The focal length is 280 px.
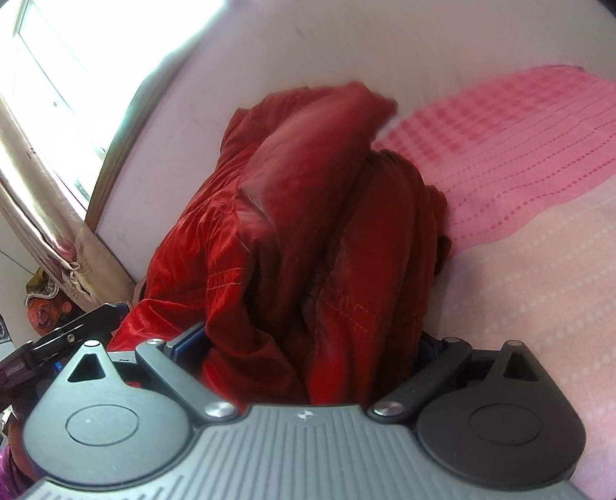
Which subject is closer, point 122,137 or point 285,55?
point 285,55

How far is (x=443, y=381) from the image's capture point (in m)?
0.065

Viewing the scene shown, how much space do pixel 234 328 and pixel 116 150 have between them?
29.31 inches

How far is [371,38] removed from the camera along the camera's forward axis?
12.05 inches

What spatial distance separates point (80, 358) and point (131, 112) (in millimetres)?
646

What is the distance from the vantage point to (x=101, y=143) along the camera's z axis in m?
0.725

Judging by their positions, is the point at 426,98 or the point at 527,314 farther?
the point at 426,98

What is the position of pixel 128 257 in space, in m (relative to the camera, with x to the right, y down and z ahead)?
(-0.624, 0.012, 0.908)

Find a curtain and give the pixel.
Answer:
(46,200)

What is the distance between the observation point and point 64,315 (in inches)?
40.84

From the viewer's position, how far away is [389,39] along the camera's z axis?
300mm

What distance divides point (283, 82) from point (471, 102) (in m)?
0.274

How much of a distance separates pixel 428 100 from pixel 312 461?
0.435 metres

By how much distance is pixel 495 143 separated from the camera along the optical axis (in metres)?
0.217

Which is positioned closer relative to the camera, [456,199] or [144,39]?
[456,199]

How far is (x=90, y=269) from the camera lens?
0.887m

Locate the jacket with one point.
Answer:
[300,230]

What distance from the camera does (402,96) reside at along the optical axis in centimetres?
35.4

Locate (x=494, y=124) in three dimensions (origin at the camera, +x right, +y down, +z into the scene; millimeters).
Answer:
(201, -137, 233)
